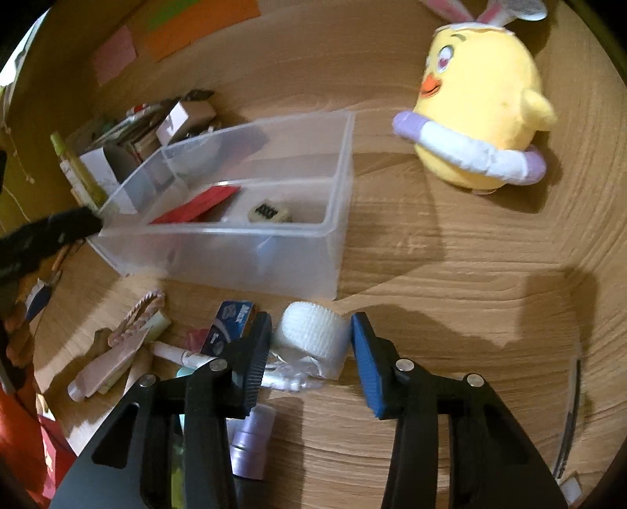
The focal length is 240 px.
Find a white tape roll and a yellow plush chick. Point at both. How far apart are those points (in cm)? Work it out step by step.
White tape roll: pixel (308, 327), depth ≈ 10.4 cm
Yellow plush chick: pixel (480, 89), depth ≈ 11.1 cm
Difference across the image ≈ 20.2 cm
Depth difference = 11.1 − 10.4 = 0.7 cm
Straight-line distance = √(difference across the image² + depth difference²) = √(20.2² + 0.7²) = 20.2 cm
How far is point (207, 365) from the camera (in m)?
0.075
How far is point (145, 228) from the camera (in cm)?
13.8
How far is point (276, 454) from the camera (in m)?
0.105
